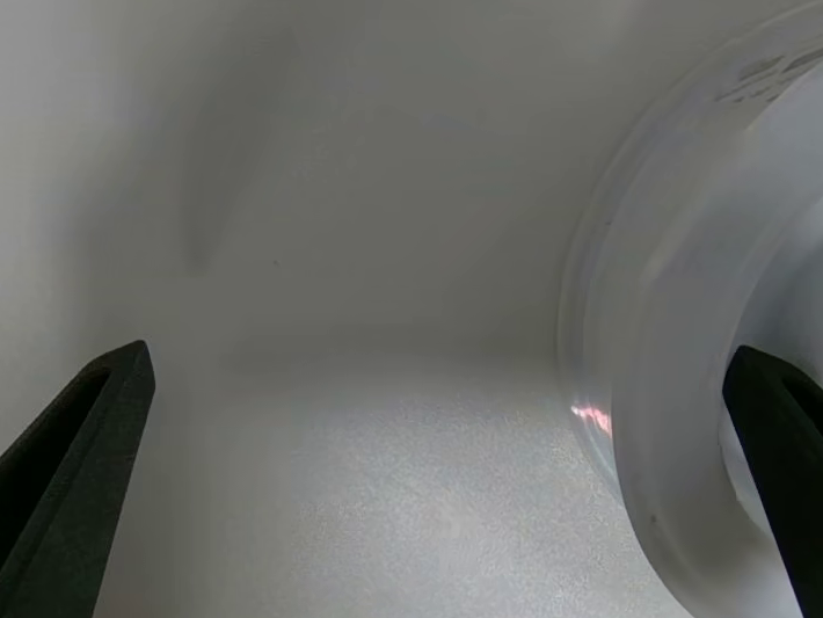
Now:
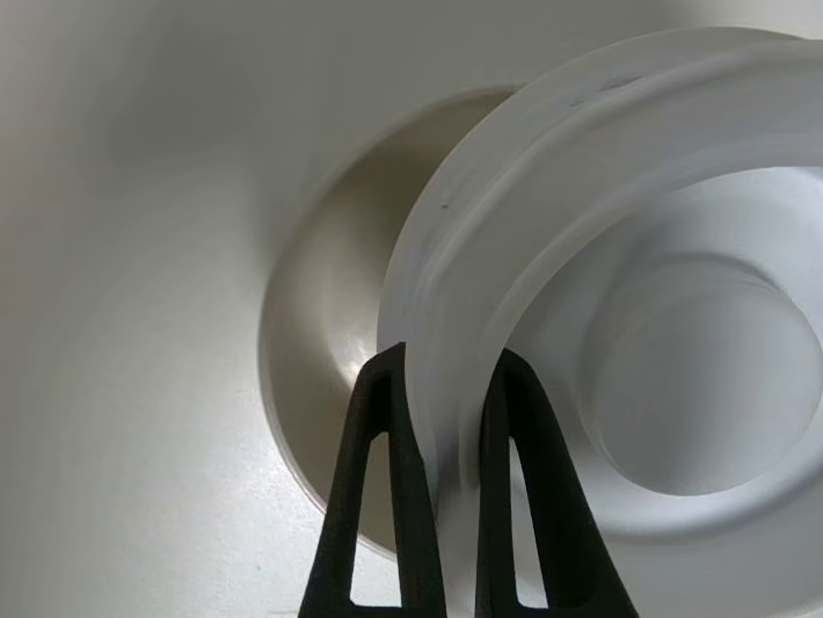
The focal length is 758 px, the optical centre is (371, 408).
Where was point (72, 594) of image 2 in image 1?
out of view
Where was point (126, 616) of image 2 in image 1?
out of view
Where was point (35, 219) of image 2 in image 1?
out of view
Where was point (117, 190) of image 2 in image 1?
out of view
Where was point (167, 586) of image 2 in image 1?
out of view
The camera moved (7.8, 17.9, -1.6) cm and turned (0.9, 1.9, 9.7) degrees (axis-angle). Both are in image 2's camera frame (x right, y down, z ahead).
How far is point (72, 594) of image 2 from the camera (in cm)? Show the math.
Match in image 1: out of view, so can't triangulate
Estimated depth ≈ 23.6 cm
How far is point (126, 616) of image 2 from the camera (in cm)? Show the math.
Match in image 1: out of view, so can't triangulate
Estimated depth ≈ 24.0 cm
